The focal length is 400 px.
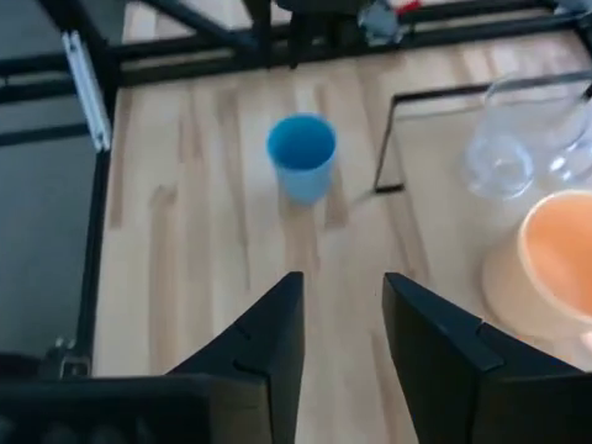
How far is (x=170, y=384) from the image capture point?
3.6 centimetres

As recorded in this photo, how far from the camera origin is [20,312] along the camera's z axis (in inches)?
53.24

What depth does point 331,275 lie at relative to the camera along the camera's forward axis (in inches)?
19.03

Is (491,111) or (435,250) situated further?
(491,111)

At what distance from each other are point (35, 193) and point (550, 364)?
1.802 meters

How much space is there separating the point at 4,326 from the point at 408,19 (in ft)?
4.864

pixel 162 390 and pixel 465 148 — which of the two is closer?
pixel 162 390

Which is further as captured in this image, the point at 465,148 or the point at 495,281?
the point at 465,148

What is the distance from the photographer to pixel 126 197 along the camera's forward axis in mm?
550

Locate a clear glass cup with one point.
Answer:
[514, 147]

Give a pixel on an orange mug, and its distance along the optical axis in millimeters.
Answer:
(590, 267), 274 millimeters

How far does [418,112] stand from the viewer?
0.399 meters

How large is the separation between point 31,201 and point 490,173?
1.648 meters

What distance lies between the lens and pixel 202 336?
0.468 meters

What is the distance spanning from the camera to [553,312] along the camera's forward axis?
0.230 m

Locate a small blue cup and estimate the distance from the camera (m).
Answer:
[301, 156], 0.497 m

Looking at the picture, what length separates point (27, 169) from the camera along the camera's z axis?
1.591m

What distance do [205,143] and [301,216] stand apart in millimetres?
180

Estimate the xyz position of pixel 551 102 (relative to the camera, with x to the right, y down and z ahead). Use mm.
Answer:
(252, -117, 380)

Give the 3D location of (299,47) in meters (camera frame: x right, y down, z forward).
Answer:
(0.005, -0.264, 0.607)
